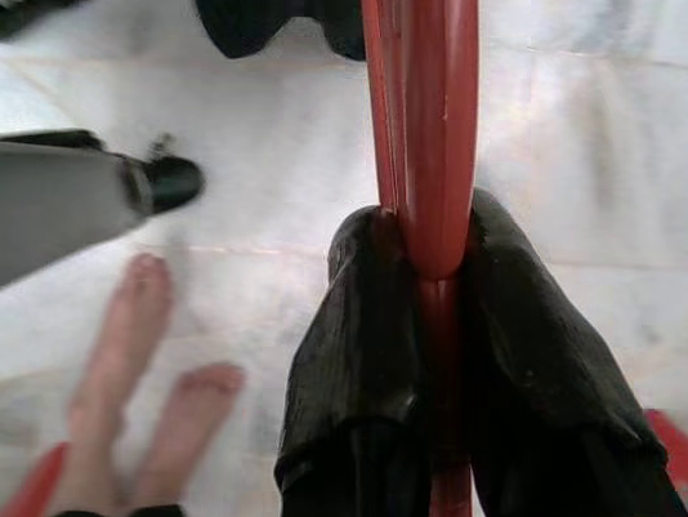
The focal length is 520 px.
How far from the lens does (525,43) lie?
73.5cm

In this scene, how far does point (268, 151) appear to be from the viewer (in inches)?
28.15

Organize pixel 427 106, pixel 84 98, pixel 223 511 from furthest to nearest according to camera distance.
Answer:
pixel 223 511 → pixel 84 98 → pixel 427 106

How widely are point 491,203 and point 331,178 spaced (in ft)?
2.172

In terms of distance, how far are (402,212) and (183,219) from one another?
0.690 metres

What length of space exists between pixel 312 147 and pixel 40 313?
0.431m

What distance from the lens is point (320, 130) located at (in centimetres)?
71.7

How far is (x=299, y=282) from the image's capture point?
2.493 feet

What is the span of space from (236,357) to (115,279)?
20.0 cm

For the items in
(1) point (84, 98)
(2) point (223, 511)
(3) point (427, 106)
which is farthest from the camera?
(2) point (223, 511)

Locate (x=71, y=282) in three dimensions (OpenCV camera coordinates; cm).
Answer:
(-36.7, 3.3, 71.7)

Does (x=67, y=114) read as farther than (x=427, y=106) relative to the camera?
Yes

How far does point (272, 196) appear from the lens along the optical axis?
0.729 m

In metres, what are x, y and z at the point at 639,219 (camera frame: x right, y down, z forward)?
(0.475, -0.062, 0.810)

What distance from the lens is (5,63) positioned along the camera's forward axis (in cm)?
65.7

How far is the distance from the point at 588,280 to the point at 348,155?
43.6 centimetres

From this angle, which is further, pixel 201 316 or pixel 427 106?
pixel 201 316

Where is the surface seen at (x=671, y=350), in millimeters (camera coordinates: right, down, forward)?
(560, 156, 859)

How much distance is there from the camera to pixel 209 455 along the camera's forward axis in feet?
2.620

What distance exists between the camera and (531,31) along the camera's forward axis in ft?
2.404

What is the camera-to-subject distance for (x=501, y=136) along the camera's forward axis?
75.8 cm

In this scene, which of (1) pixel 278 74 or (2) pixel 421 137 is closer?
(2) pixel 421 137

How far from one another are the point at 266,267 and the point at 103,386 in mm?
253
